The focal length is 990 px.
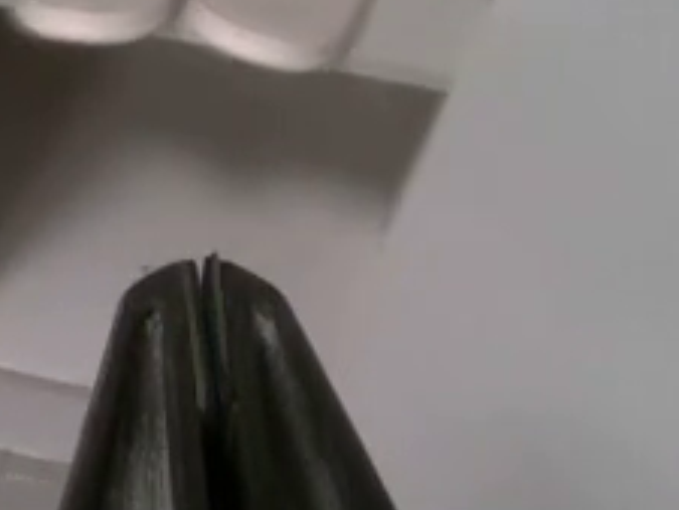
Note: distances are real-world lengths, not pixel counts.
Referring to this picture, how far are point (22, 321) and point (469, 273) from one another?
0.332 metres

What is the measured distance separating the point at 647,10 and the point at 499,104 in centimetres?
7.6

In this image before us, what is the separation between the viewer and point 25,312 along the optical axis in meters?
0.654

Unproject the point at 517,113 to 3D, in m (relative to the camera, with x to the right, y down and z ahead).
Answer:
(0.063, -0.052, 0.396)

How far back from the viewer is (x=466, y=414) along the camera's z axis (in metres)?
0.504

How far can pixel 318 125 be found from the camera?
2.571 feet

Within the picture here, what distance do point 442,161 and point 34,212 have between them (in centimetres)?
36.3

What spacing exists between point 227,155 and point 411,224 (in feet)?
1.000

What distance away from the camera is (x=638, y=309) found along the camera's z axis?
0.388 meters

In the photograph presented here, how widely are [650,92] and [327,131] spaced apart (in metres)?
0.450

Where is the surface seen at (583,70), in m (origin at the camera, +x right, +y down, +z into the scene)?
(0.079, -0.061, 0.364)

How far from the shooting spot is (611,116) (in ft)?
1.189

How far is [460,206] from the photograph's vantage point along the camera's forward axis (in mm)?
444

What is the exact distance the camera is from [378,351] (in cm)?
54.5

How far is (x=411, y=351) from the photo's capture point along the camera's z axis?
1.709 feet

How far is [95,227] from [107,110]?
0.105 metres

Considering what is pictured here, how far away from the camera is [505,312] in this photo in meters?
0.449

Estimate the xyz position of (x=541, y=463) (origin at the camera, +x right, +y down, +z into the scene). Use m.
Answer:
(0.089, 0.095, 0.470)
